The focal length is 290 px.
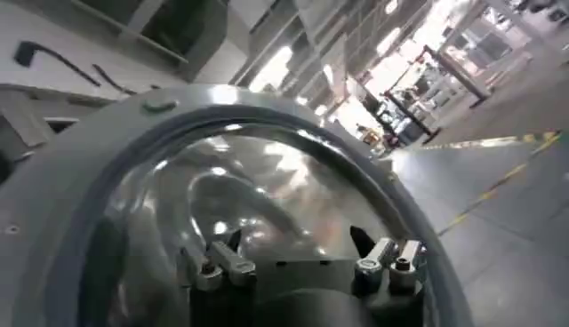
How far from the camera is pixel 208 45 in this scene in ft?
15.686

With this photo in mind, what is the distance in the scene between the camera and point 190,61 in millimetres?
4932

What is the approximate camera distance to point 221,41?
4.685 m
